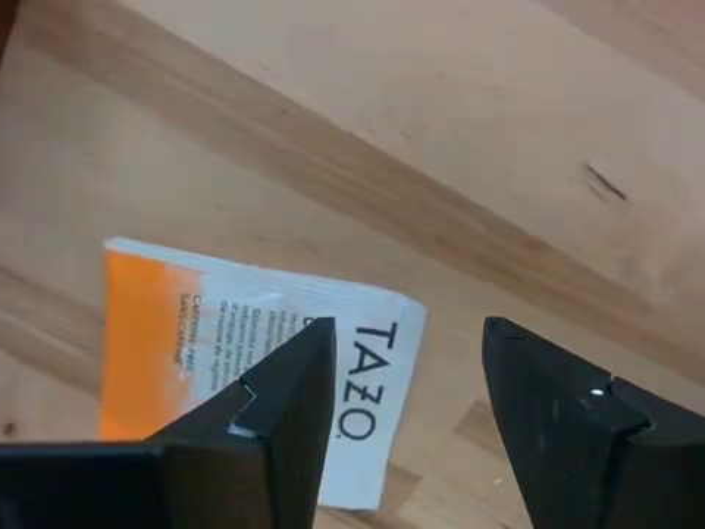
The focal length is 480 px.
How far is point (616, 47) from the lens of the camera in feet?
0.354

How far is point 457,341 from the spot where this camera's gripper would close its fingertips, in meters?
0.024

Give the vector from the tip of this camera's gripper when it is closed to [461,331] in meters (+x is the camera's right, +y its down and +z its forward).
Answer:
(0.015, -0.001, 0.019)

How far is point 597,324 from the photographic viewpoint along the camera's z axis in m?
0.124

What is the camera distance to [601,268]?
0.394 feet

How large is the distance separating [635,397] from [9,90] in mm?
153

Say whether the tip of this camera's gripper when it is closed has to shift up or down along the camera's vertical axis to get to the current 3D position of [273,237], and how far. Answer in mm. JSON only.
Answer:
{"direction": "up", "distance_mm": 26}

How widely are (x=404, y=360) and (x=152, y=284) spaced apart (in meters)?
0.072

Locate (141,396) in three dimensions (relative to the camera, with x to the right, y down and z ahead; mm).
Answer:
(-60, 38, 139)

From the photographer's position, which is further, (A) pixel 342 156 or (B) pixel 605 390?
(A) pixel 342 156

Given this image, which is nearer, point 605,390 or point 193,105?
point 605,390

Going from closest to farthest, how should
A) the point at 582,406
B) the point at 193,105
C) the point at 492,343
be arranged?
the point at 582,406, the point at 492,343, the point at 193,105

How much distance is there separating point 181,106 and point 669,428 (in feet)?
0.390

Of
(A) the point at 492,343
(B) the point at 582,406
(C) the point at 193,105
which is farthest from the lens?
(C) the point at 193,105

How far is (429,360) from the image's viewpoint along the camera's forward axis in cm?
13.0

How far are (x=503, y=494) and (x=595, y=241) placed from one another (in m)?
0.078

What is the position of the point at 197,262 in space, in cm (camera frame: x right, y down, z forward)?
(-4.1, -0.1, 12.9)

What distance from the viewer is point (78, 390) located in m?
0.142

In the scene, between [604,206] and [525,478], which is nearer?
[525,478]

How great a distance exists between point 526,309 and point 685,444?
0.250 feet

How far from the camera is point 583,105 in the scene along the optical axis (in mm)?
111

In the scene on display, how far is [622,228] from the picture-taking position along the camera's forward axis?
11.7cm

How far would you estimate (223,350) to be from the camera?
135 millimetres

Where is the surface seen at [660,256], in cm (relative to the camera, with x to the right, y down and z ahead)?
(7.9, -0.2, 11.8)

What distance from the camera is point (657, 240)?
117 mm

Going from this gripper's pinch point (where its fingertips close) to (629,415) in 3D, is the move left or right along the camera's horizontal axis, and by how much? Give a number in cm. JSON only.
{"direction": "right", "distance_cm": 2.2}

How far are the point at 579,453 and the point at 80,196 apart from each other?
0.129m
